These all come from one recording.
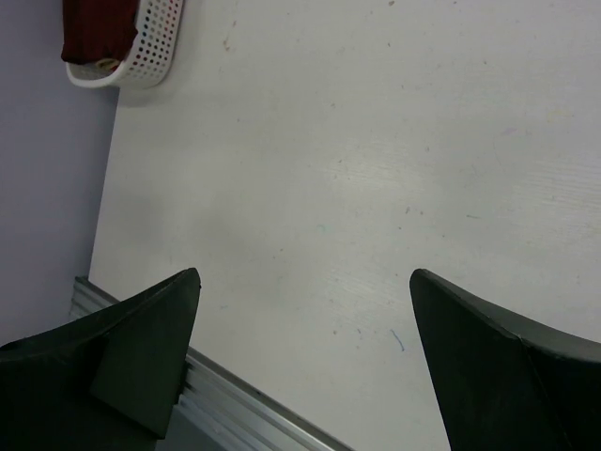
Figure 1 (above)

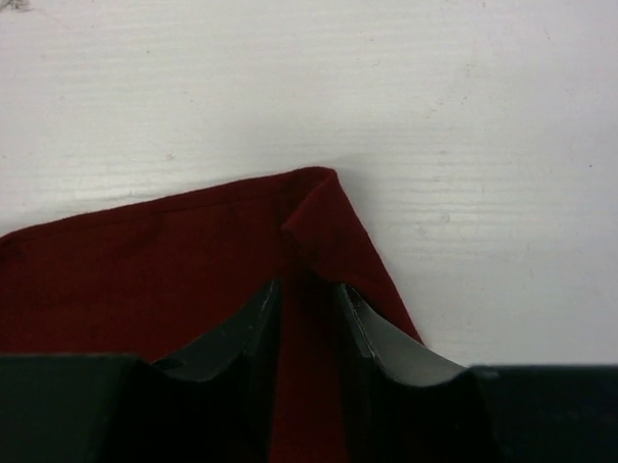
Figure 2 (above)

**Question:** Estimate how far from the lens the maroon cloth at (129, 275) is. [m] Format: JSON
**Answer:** {"value_m": 0.169}

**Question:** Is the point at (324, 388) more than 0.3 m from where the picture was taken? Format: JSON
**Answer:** {"value": false}

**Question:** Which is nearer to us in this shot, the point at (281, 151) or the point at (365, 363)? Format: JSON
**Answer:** {"value": "point at (365, 363)"}

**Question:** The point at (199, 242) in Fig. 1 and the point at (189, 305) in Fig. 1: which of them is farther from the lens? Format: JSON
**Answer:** {"value": "point at (199, 242) in Fig. 1"}

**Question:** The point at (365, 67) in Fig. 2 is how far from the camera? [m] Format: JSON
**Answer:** {"value_m": 0.155}

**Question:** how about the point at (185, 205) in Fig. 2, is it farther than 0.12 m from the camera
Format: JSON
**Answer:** {"value": true}

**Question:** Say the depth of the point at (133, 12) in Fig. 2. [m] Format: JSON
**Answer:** {"value_m": 0.163}

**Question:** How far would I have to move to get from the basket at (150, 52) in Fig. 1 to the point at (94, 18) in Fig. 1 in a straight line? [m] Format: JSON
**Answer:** {"value_m": 0.129}

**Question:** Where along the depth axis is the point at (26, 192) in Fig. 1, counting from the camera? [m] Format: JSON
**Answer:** {"value_m": 0.671}

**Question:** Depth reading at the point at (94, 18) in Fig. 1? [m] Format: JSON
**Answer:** {"value_m": 0.610}

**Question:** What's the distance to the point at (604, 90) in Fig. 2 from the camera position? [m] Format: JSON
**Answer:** {"value_m": 0.147}

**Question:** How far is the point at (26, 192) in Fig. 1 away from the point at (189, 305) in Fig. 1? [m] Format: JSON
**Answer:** {"value_m": 0.723}

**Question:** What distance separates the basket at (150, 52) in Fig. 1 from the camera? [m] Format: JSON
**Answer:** {"value_m": 0.585}

